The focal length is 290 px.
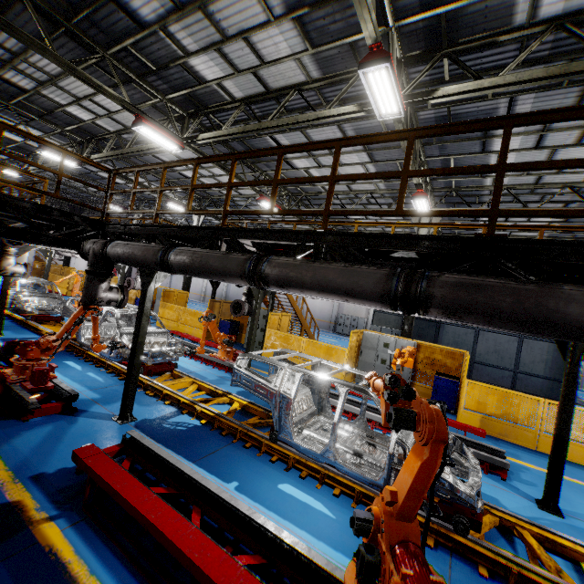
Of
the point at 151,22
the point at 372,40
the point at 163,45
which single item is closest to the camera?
the point at 372,40

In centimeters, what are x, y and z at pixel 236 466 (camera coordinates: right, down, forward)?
(-99, 315, 526)

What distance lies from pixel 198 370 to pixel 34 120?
14.3 meters

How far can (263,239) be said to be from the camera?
4.69m

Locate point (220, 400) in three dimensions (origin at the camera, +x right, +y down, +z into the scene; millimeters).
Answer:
(-1896, 2863, 7730)

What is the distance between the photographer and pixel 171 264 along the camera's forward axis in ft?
16.3

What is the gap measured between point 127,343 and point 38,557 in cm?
569

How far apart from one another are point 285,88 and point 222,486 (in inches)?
390

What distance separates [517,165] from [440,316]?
182cm

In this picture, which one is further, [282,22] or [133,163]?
[133,163]

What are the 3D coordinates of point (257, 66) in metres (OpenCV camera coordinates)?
(-0.92, -6.09, 7.88)

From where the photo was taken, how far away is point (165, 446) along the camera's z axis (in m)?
5.49

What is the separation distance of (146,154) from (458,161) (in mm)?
14591

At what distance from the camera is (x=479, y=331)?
16.6 metres

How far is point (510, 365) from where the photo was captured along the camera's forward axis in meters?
15.8

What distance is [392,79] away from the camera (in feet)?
18.5

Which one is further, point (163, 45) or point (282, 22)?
point (163, 45)

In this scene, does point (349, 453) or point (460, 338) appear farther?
point (460, 338)

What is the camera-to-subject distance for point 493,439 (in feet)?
28.6

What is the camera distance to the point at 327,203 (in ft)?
13.7

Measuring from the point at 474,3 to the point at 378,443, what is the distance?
28.7 ft

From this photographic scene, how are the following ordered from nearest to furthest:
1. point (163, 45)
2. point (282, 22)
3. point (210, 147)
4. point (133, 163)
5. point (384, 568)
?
point (384, 568)
point (282, 22)
point (163, 45)
point (210, 147)
point (133, 163)

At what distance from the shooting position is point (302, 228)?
2550 centimetres
